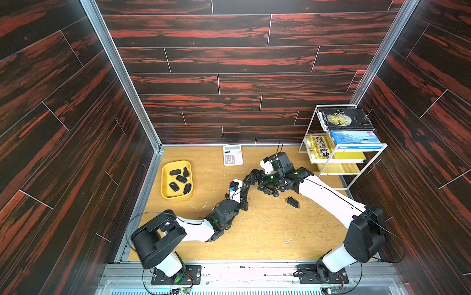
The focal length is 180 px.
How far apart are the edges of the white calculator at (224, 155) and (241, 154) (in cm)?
11.5
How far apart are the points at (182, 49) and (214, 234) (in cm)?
78.8
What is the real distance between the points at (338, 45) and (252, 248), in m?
0.978
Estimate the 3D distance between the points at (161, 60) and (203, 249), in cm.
88.6
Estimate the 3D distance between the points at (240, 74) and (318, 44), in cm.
36.0
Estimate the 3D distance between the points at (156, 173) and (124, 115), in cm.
36.4
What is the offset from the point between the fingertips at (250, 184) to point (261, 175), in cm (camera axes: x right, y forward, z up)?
3.4, -9.2, 5.0
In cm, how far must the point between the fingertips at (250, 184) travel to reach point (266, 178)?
11.8
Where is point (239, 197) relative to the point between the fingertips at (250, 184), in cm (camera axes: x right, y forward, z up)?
-5.5, -9.8, -3.9
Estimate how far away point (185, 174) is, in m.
1.076
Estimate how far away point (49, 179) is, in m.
0.541
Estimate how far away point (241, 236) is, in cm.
85.6
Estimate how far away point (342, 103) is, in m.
1.015
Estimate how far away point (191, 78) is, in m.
0.894
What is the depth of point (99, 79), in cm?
74.1
